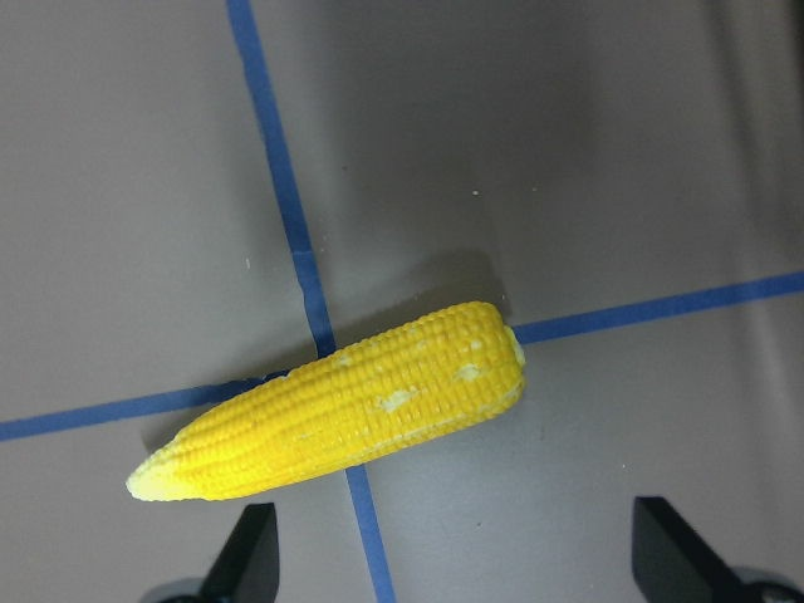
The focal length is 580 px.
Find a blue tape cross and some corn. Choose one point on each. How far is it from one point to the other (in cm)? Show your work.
Blue tape cross: pixel (378, 572), depth ≈ 31.1 cm
Corn: pixel (440, 373), depth ≈ 23.3 cm
Offset in the image plane ≈ 11.9 cm
Depth offset = 31.1 − 23.3 = 7.8 cm
Total distance = √(offset in the image plane² + depth offset²) = √(11.9² + 7.8²) = 14.2 cm
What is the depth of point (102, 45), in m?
0.241
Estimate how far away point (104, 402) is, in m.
0.283
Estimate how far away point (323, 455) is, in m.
0.241
